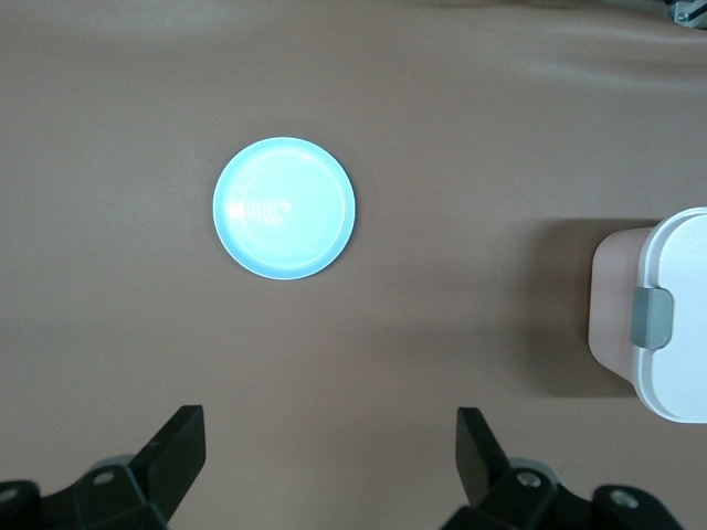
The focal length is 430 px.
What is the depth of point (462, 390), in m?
0.611
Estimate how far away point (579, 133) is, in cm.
59.2
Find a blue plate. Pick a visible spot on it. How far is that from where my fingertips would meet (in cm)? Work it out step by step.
Where the fingertips would meet: at (330, 431), depth ≈ 16.4 cm
Blue plate: at (283, 195), depth ≈ 57.1 cm
Ahead = object depth - fingertip depth = 57.1 - 16.4 = 40.7 cm
Right of the fingertips ≈ -8.8 cm
Down from the fingertips ≈ -16.0 cm
Total distance = √(ahead² + right² + down²) = √(40.7² + (-8.8)² + (-16.0)²) = 44.6 cm
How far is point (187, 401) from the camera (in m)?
0.590
